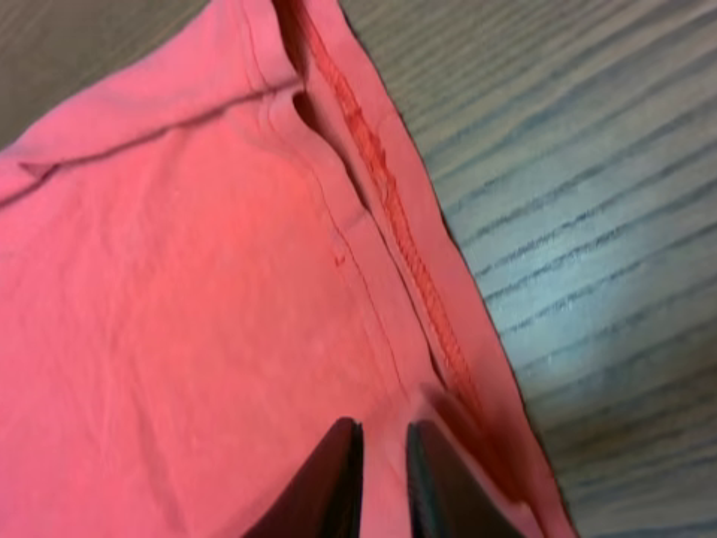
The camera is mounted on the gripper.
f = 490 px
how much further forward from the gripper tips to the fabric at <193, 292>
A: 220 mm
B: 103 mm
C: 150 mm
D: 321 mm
B

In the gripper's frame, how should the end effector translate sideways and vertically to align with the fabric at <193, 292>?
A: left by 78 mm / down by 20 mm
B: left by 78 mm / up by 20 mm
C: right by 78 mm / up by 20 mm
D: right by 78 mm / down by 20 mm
A

